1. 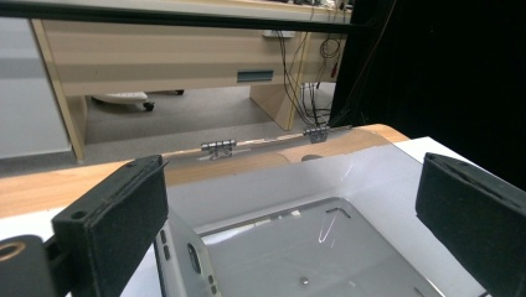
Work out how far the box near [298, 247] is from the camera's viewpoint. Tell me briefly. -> Estimated at 26.8 cm.
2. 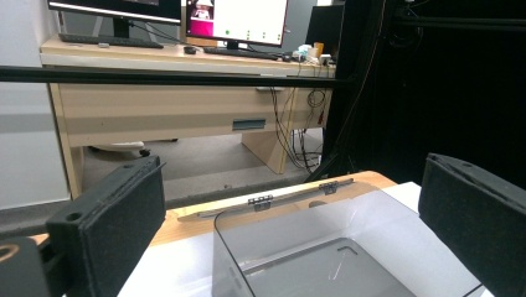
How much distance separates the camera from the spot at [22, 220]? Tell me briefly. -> I'd estimate 115.5 cm.
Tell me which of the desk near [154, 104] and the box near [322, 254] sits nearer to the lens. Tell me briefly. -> The box sits closer.
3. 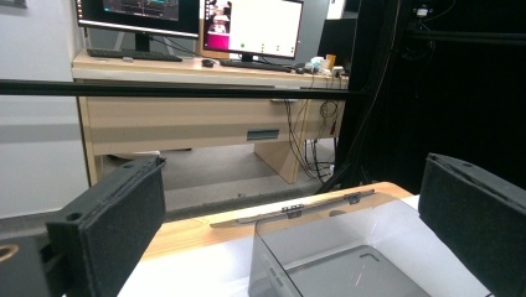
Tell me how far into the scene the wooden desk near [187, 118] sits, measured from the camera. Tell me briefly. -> About 137.3 cm.
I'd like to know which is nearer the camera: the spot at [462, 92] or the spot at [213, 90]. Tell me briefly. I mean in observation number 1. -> I'd say the spot at [462, 92].
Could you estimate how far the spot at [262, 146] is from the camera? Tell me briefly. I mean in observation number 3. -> Depth: 216.9 cm.
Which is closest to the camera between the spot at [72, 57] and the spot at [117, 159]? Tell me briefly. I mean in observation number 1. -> The spot at [72, 57] is closest.
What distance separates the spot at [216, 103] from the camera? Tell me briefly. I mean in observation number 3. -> Maybe 139.8 cm.
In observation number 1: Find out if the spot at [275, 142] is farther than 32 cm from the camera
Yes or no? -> no
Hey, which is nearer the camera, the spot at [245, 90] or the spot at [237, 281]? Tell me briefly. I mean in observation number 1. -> That's the spot at [237, 281].
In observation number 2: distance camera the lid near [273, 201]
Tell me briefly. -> 30.7 cm.
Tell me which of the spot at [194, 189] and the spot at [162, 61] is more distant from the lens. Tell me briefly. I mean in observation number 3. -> My answer is the spot at [194, 189].
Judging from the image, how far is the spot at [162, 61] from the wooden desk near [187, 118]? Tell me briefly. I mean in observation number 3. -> Looks like 33.5 cm.
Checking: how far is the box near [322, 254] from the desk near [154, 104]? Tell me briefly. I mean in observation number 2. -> Best guess: 114.9 cm.
